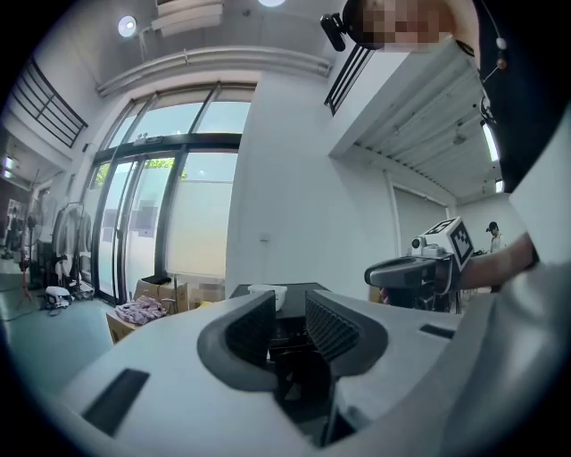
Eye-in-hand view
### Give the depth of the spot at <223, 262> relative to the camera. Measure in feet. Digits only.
5.0

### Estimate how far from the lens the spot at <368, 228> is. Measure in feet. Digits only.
5.4

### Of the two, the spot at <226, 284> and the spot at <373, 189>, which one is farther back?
spot at <373, 189>

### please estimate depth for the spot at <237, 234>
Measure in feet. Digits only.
4.2

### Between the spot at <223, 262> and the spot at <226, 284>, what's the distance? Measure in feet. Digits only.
1.3

